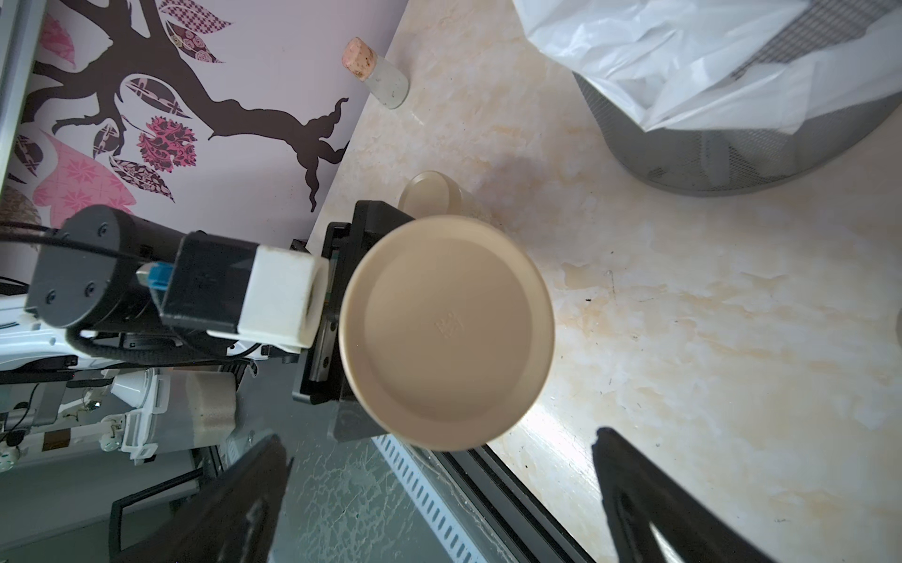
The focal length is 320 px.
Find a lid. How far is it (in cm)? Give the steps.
Pixel: (446, 323)
Opposite edges: (371, 415), (521, 250)
Apparent size = √((521 - 371)² + (415 - 250)²) = 223 px
Real size ≈ 7.4 cm
Depth = focal length × real size / apparent size = 320 × 7.4 / 223 = 10.6 cm
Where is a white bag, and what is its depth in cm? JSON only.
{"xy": [659, 53], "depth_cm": 13.1}
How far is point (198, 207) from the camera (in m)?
0.607
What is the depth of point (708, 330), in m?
0.284
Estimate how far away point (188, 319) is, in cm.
11.1
